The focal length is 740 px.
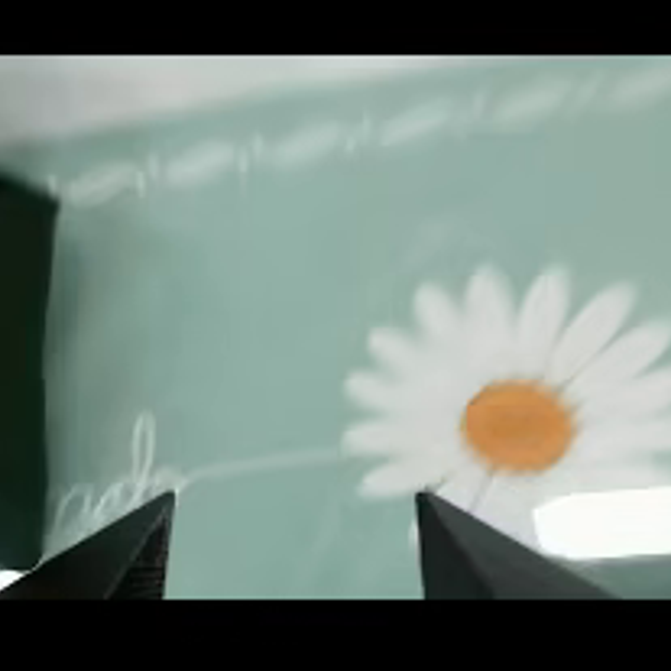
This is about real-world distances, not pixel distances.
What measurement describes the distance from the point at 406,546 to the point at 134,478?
4.29 inches

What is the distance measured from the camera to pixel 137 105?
24.8cm

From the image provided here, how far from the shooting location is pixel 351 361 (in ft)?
0.88

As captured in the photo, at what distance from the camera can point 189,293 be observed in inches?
10.41

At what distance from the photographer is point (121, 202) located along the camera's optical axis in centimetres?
25.6

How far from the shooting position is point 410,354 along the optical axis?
0.27 metres

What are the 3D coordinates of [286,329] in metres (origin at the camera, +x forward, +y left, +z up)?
(0.267, 0.018, 0.002)

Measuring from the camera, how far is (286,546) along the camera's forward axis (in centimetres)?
29.0

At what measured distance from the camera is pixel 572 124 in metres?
0.25

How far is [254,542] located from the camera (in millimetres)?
291

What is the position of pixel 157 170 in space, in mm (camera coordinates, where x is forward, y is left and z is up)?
(254, 61, 57)

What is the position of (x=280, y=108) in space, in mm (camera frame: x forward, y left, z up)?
(249, 18, 75)

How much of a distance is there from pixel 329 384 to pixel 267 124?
93mm

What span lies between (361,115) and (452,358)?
0.290 ft

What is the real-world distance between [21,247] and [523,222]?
17.5cm

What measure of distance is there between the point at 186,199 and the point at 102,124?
3.7cm

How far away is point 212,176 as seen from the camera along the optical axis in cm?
25.4

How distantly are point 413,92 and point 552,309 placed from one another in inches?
3.40
